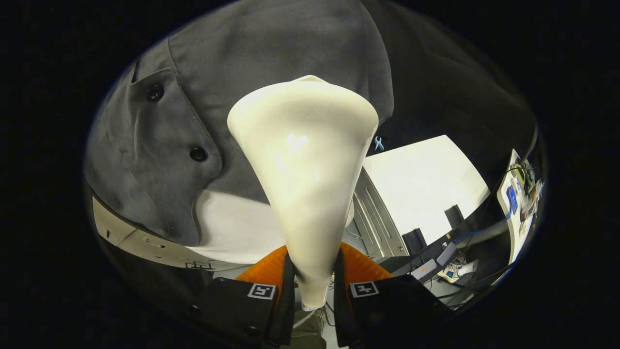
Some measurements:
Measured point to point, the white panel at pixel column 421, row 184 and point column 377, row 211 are 21.4 centimetres apart.
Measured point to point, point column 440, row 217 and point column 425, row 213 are 6.4 centimetres apart.
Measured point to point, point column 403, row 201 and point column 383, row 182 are 11.3 centimetres apart.
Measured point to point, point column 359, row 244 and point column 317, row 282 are 117.8 centimetres apart.
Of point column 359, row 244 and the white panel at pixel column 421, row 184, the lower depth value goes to the white panel at pixel column 421, row 184.
